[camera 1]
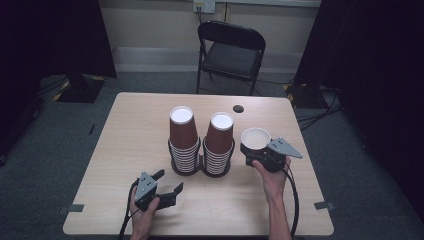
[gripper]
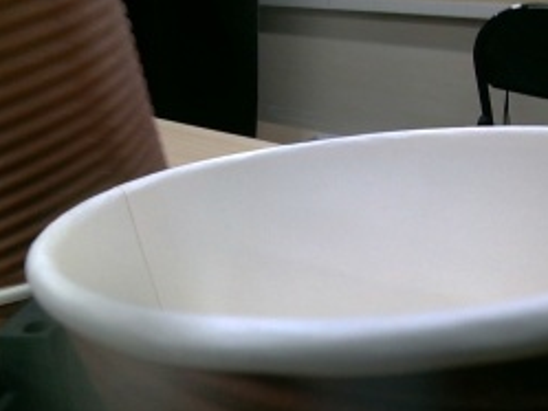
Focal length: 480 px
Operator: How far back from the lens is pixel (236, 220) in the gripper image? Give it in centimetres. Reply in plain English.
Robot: Somewhere near 11.3 cm.
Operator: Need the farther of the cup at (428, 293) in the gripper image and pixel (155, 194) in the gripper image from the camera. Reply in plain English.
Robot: The cup at (428, 293) in the gripper image, by depth.
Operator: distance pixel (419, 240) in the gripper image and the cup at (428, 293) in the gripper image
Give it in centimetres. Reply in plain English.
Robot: It's about 1.4 cm.
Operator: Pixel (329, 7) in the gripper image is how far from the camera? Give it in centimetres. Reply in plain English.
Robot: Looks like 162.0 cm.
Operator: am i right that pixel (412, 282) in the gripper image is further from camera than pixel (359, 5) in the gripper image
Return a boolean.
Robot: false
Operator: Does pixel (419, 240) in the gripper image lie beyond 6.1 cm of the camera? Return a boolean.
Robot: true
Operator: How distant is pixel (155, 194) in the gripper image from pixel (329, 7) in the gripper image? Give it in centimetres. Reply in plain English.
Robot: About 167.3 cm, straight-line.
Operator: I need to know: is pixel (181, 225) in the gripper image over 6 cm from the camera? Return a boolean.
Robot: true
